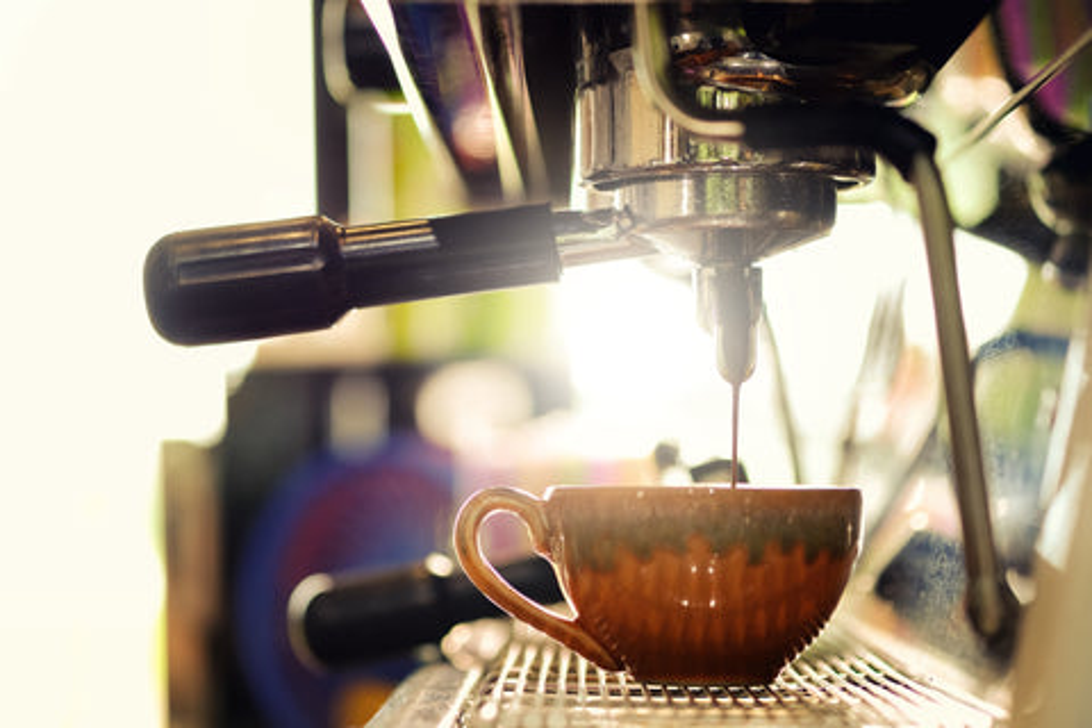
How long would a straight line from the brown glazed mug at (679, 572) to the cup handle at (501, 585) be (centimeters)?
5.5 cm

Could you work out the distance between the portafilter spout at (731, 315) and the cup rim at (706, 487) (centimeters)?
6.1 cm

I'd like the distance from the camera to the machine lever at (335, 269). Use centimeters.
50.0 cm

From where this photo was taken, how far away is the brown glazed mug (centimeters)?
49.1 cm

depth from camera for the cup rim
Use centimeters.
48.7 cm

How far is it from the machine lever at (335, 269) over to the surface at (767, 189) (centimeters)?
12.1 cm

